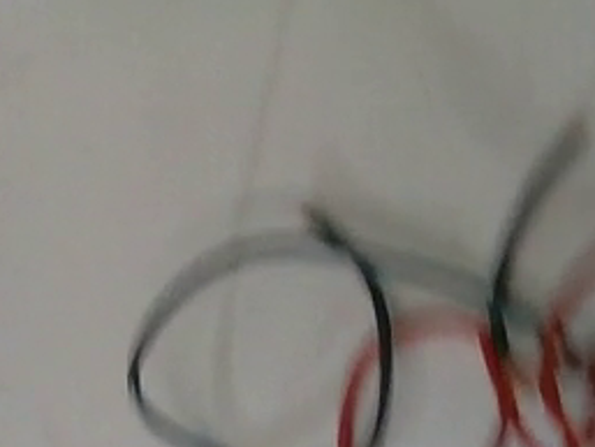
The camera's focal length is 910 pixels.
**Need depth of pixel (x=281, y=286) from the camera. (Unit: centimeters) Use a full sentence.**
Pixel (x=281, y=286) has a depth from the camera of 24.1cm.

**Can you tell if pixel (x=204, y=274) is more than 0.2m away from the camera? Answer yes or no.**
Yes

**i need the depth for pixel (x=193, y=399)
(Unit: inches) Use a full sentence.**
Measured from the camera, pixel (x=193, y=399) is 10.1in away.

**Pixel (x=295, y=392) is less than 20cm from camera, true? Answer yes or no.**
No

